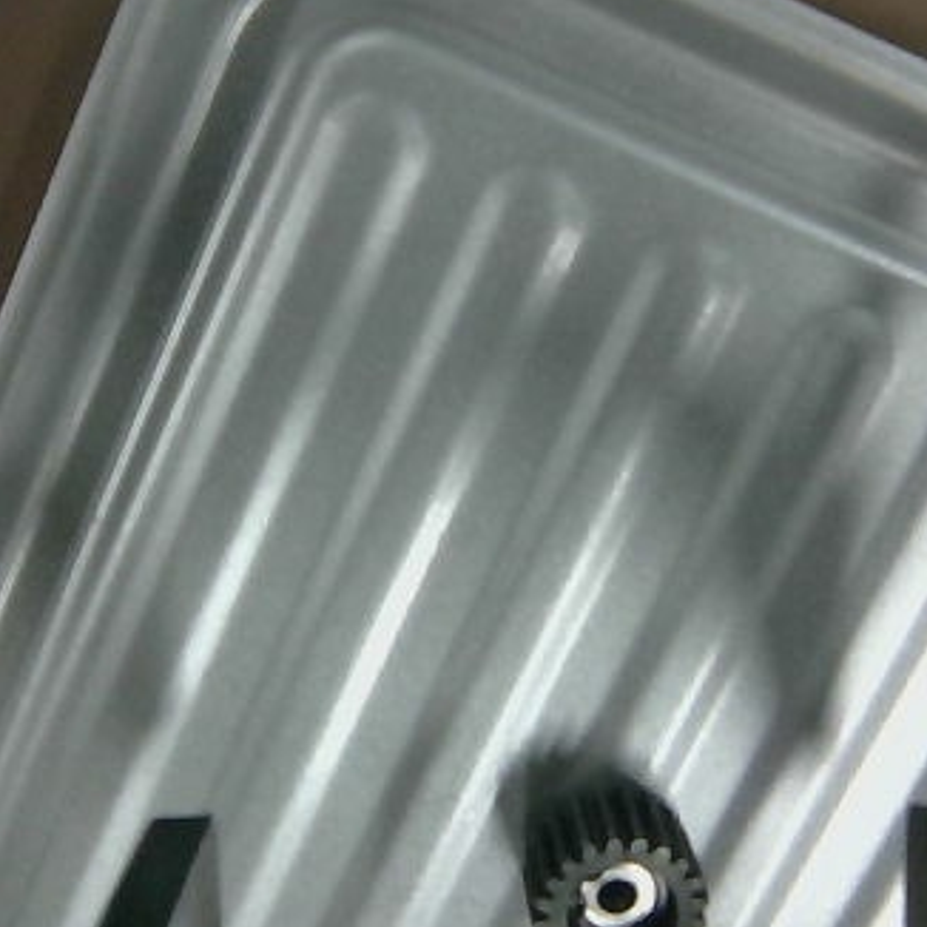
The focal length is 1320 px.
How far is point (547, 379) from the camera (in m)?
0.158
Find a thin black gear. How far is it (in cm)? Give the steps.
Location: (612, 834)
Edges: (531, 906), (695, 859)
Size in the image = √((695 − 531)² + (906 − 859)²) = 171 px
Real size ≈ 2.0 cm
Distance = focal length × real size ÷ size in the image = 1320 × 2.0 ÷ 171 = 15.4 cm
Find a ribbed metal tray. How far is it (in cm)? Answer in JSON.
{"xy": [538, 345], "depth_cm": 15.7}
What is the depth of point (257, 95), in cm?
15.1
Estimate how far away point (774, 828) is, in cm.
16.8
